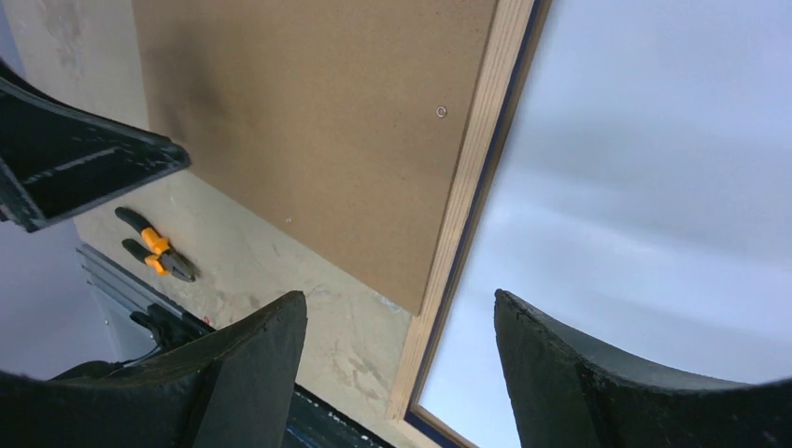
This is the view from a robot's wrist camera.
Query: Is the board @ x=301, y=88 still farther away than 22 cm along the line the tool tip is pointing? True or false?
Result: false
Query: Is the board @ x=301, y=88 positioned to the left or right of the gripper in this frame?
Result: Left, I think.
